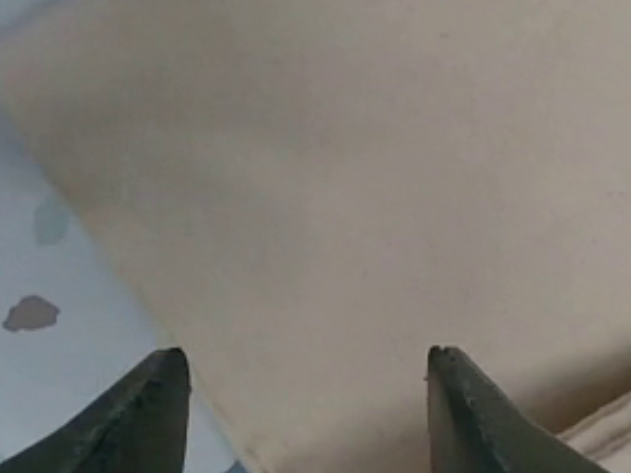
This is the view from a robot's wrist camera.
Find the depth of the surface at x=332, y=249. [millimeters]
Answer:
202 mm
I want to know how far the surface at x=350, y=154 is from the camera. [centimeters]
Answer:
19.3 cm
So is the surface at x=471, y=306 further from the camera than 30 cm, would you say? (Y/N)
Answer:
N
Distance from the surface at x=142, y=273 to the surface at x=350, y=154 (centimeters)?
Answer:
5.0 cm
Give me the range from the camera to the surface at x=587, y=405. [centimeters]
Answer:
24.0 cm
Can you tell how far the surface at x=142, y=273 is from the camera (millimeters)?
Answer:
195 mm
